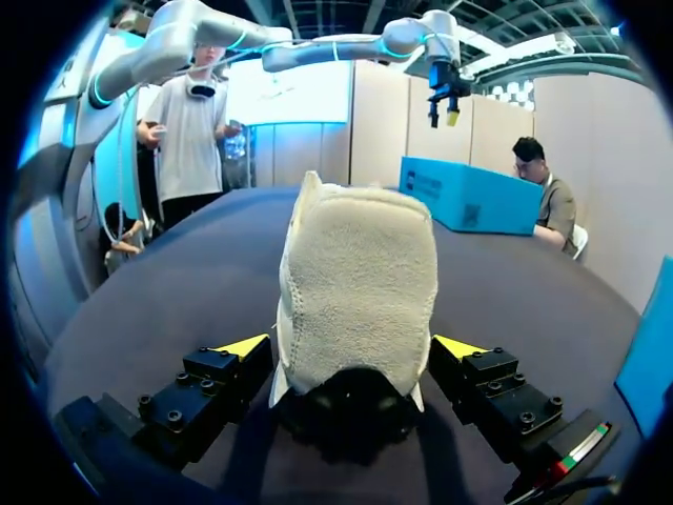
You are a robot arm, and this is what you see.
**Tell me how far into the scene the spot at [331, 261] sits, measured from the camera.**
~62 millimetres

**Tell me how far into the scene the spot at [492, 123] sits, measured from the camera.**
~1835 millimetres

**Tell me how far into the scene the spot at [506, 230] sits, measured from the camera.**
~441 millimetres

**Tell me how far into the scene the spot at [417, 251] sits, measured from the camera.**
~61 millimetres

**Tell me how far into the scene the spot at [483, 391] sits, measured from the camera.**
~53 millimetres

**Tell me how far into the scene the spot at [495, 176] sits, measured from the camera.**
~374 millimetres

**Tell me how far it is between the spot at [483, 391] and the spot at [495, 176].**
~469 millimetres

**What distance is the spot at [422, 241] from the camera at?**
~60 millimetres

